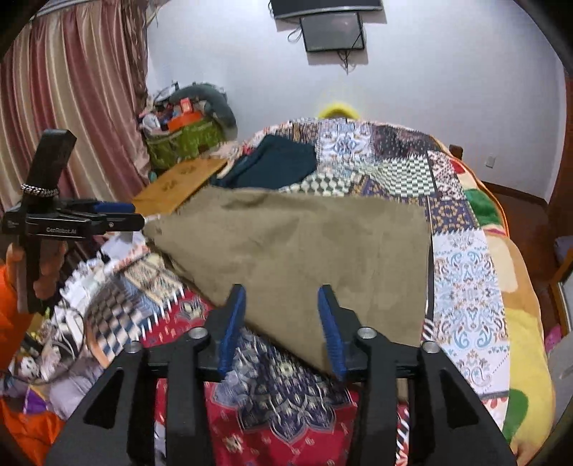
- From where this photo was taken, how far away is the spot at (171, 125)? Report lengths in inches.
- Roughly 54.5 inches
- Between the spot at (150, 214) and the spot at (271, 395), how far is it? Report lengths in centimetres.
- Roughly 72.1 centimetres
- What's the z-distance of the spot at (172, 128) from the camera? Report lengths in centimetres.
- Roughly 139.5 centimetres
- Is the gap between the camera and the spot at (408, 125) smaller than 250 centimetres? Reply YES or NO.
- YES
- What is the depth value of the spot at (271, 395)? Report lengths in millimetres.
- Roughly 132 millimetres
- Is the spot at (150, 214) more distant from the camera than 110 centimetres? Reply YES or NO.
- NO
